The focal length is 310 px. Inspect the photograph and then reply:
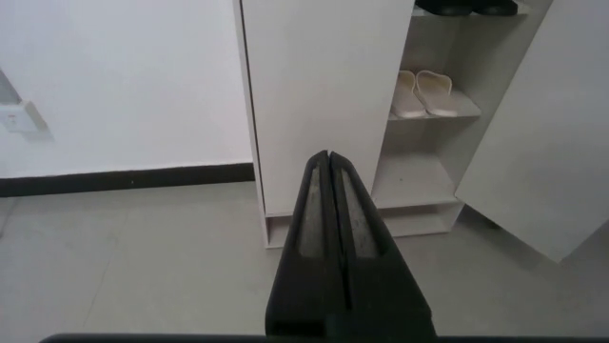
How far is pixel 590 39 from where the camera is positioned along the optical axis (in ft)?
1.69

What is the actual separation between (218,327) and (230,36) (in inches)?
27.72

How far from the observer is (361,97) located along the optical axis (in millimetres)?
583

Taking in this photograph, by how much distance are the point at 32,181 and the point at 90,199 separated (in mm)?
180

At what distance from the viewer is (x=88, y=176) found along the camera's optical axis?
0.99m

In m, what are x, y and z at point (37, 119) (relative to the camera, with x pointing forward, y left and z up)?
(0.845, 0.724, 0.151)

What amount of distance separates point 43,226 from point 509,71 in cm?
130.5

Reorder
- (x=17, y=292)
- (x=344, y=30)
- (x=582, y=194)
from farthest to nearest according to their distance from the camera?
(x=17, y=292), (x=582, y=194), (x=344, y=30)

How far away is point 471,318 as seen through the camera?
0.78 m

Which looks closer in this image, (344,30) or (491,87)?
(344,30)

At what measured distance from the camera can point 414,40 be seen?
0.84 metres

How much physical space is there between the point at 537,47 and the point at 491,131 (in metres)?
0.19

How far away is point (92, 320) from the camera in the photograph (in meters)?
0.76

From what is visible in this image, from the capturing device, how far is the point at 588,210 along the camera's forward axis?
2.019 feet

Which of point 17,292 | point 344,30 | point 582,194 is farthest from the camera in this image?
point 17,292

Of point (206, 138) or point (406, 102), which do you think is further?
point (206, 138)

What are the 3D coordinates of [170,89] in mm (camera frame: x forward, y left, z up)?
(841, 358, 232)

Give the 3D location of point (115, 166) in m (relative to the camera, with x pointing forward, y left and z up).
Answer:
(0.984, 0.594, 0.028)

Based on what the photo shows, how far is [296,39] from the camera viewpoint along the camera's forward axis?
49.0 centimetres

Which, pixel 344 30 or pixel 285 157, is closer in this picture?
pixel 344 30

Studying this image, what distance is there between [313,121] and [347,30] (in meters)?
0.17

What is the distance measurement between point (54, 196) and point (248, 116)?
858mm

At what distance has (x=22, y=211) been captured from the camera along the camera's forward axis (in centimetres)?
97.5
